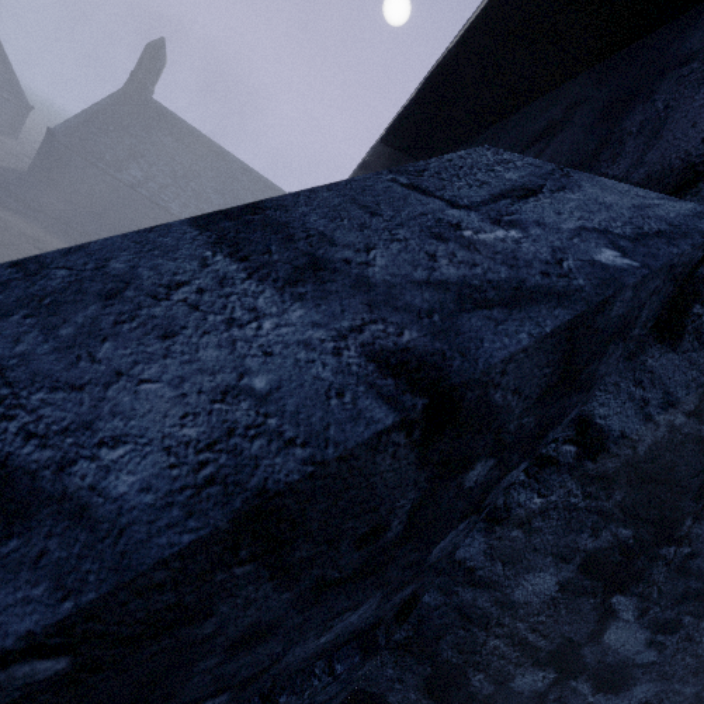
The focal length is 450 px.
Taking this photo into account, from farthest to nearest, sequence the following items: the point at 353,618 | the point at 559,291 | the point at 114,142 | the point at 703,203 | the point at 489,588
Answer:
1. the point at 114,142
2. the point at 489,588
3. the point at 703,203
4. the point at 353,618
5. the point at 559,291

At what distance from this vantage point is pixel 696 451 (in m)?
1.13

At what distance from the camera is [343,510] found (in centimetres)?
53

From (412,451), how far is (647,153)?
1.31 m

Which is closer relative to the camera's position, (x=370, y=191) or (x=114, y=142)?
(x=370, y=191)

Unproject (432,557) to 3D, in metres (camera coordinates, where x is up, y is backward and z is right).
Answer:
(-0.49, -1.03, 0.19)

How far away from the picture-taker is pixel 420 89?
3144 millimetres

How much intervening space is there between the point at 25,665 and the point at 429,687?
47.6 inches

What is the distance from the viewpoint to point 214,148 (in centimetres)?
3909

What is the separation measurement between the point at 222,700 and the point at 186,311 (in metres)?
0.62

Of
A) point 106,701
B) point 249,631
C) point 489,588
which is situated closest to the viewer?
point 106,701

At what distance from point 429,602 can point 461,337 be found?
2.84ft

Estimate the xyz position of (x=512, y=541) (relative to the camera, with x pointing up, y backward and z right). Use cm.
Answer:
(-50, -112, 42)

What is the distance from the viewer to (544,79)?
2316 mm

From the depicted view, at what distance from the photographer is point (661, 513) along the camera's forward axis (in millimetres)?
1165

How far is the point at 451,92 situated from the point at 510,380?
2.85 m

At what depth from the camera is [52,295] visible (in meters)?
0.71

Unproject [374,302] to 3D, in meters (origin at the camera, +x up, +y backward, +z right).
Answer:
(0.07, -0.66, 0.04)

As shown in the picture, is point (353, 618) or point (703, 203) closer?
point (353, 618)

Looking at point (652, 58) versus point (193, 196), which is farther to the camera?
point (193, 196)

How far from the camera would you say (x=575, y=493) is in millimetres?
1108

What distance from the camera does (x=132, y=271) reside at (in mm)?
761

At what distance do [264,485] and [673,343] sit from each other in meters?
1.08
